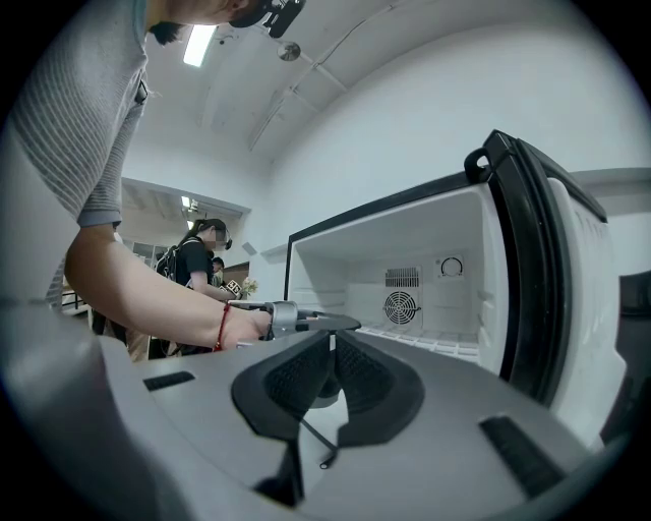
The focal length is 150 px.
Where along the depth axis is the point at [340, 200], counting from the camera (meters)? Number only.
1.07

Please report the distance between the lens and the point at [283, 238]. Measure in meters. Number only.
1.63

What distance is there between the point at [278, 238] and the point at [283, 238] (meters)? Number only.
0.13

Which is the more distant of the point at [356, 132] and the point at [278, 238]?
point at [278, 238]

